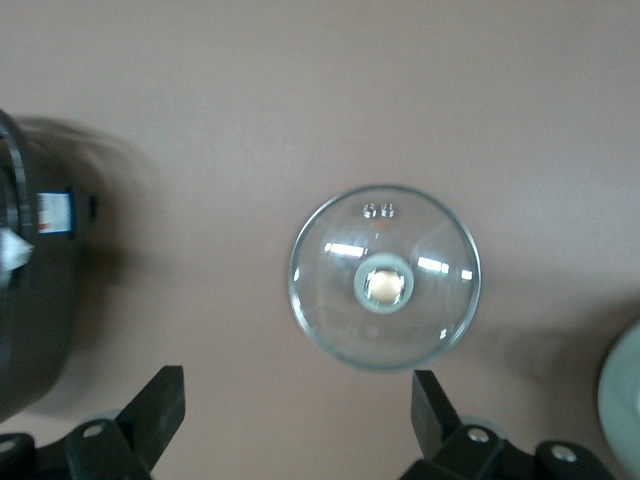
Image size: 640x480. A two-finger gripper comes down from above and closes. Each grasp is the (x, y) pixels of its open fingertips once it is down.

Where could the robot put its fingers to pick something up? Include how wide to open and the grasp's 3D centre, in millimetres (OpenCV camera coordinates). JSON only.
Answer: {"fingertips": [[349, 293], [418, 268]], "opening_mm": 90, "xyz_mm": [74, 46, 480]}

